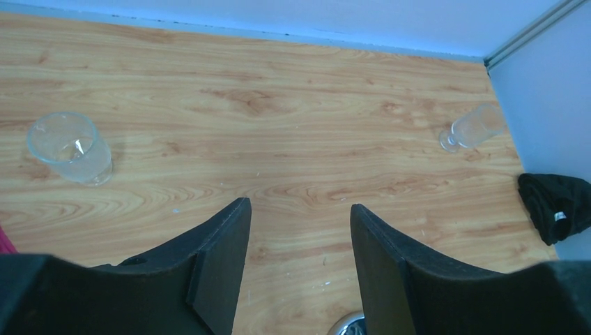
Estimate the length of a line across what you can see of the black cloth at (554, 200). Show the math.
True size: about 15.8 cm
Edge pixels: (554, 174), (554, 243)
Size in the image = 243 - 174 = 69 px
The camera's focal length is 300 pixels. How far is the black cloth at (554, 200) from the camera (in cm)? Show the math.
Distance from the camera = focal length * true size / size in the image = 300 * 15.8 / 69 = 68.7 cm
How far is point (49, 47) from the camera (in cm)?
48.4
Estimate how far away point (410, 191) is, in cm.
61.8
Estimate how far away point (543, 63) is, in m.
0.76
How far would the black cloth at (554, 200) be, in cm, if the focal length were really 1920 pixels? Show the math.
Distance from the camera = focal length * true size / size in the image = 1920 * 15.8 / 69 = 439.7 cm
